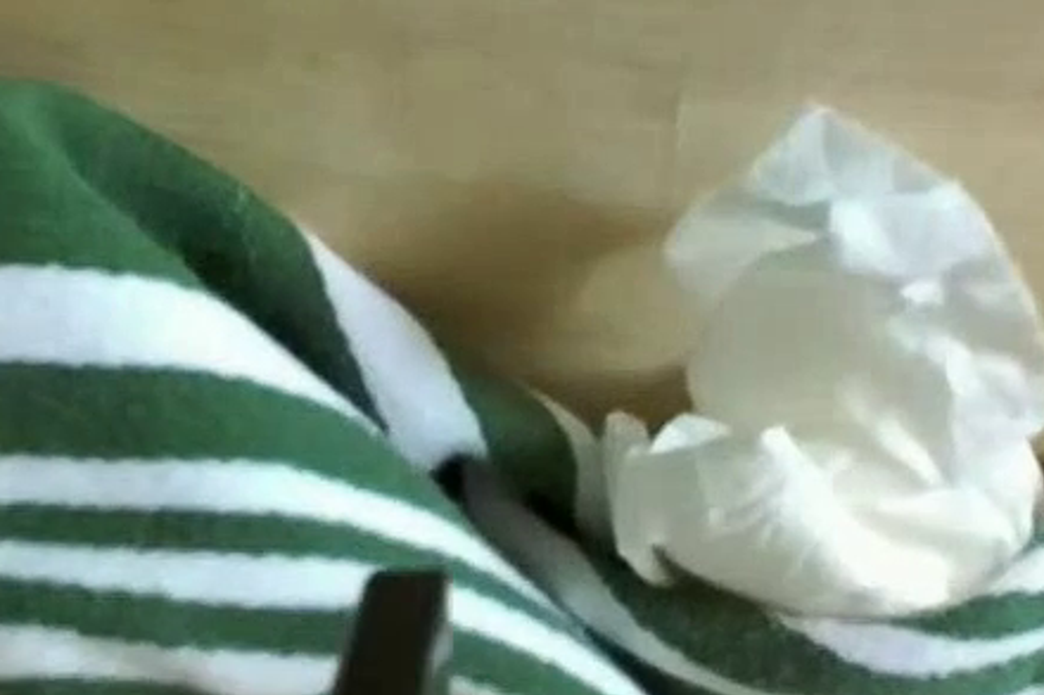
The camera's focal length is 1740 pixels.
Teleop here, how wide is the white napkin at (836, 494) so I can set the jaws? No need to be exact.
approx. 2 in
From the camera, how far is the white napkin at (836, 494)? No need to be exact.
approx. 9 in
